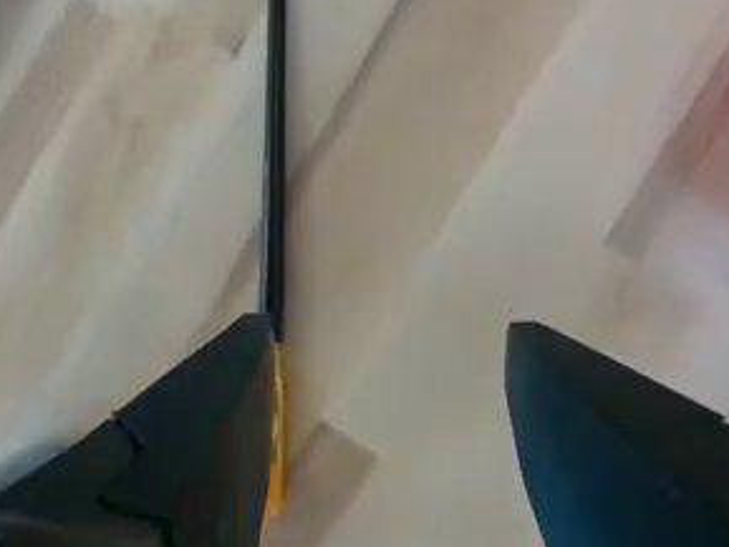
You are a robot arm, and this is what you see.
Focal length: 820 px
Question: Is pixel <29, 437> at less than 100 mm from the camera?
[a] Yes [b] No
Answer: [b] No

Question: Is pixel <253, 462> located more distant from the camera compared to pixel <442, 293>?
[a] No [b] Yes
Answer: [a] No

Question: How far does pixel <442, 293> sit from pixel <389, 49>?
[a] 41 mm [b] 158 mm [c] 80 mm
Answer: [c] 80 mm

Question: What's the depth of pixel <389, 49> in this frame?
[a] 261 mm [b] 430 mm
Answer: [a] 261 mm

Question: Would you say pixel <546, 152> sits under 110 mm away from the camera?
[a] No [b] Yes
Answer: [a] No

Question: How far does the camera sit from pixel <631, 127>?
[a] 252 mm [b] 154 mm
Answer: [a] 252 mm

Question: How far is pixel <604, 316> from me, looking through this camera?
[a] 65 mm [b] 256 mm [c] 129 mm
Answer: [b] 256 mm

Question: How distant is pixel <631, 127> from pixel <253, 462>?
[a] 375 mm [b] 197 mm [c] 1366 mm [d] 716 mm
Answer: [b] 197 mm

